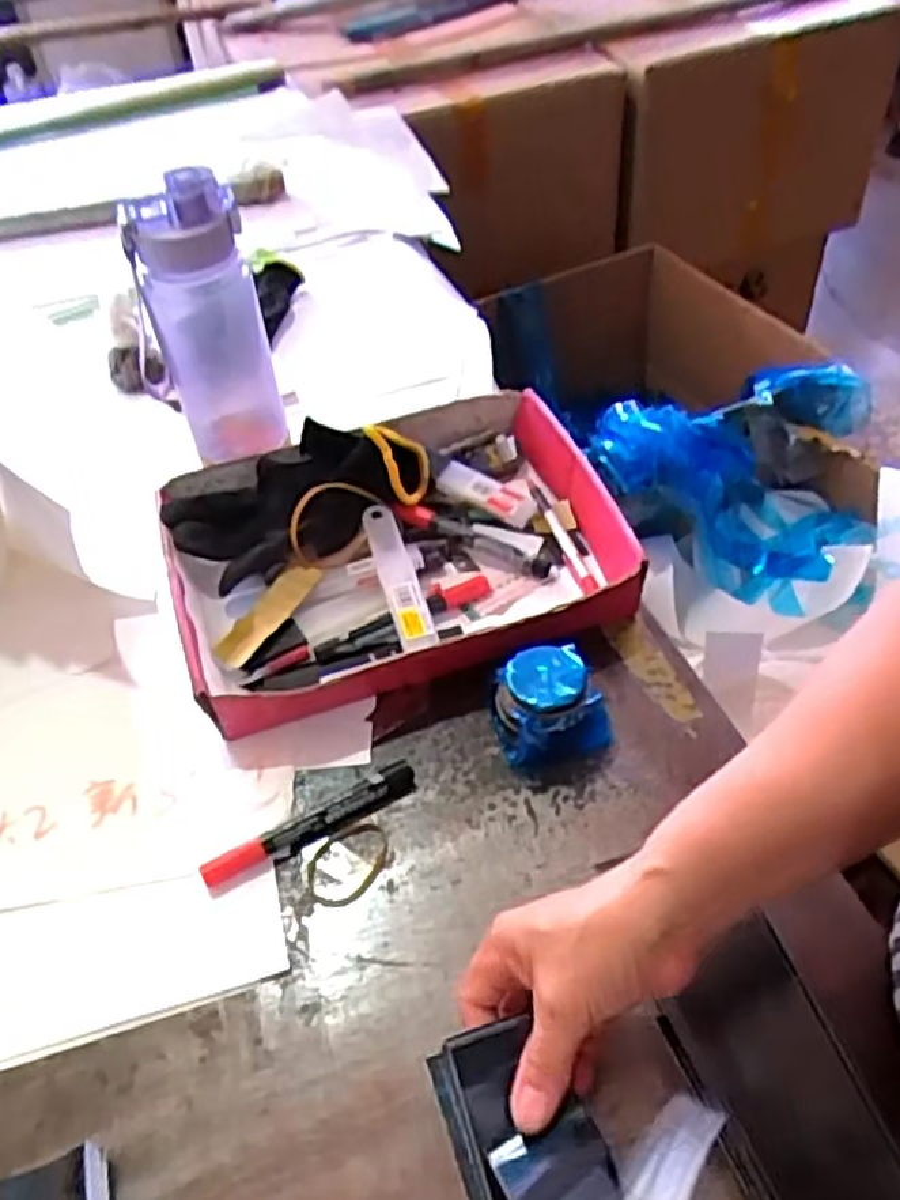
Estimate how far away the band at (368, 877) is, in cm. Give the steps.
Edges: (382, 826), (310, 904)
Actual size parallel to the image plane ≈ 6.2 cm
Size in the image = √((382 − 310)² + (904 − 826)²) = 106 px
Focal length ≈ 900 px
Depth = focal length × actual size / size in the image = 900 × 6.2 / 106 = 52.6 cm
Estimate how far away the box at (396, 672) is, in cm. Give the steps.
Edges: (175, 624), (610, 495)
Actual size parallel to the image plane ≈ 33.9 cm
Size in the image = √((610 − 175)² + (624 − 495)²) = 454 px
Depth = focal length × actual size / size in the image = 900 × 33.9 / 454 = 67.2 cm
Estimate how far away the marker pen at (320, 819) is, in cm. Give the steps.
Edges: (205, 884), (414, 772)
Actual size parallel to the image plane ≈ 14.4 cm
Size in the image = √((414 − 205)² + (884 − 772)²) = 237 px
Depth = focal length × actual size / size in the image = 900 × 14.4 / 237 = 54.7 cm
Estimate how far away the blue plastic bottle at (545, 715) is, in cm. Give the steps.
Edges: (531, 647), (562, 765)
Actual size parallel to the image plane ≈ 7.7 cm
Size in the image = √((562 − 531)² + (765 − 647)²) = 122 px
Depth = focal length × actual size / size in the image = 900 × 7.7 / 122 = 56.8 cm
